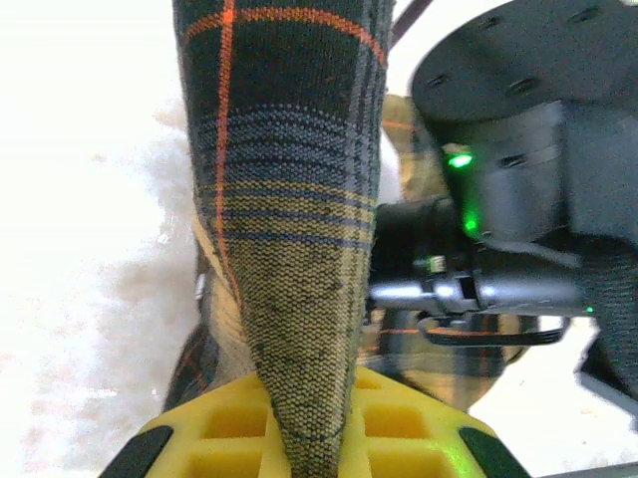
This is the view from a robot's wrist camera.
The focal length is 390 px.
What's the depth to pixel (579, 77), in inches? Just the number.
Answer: 3.5
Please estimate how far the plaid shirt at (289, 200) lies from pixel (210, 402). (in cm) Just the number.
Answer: 4.1
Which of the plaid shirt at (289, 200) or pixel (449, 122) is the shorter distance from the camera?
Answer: plaid shirt at (289, 200)
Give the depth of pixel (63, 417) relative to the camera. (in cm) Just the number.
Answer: 26.2
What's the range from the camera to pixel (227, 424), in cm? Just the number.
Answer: 7.2
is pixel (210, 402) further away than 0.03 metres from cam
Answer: Yes.
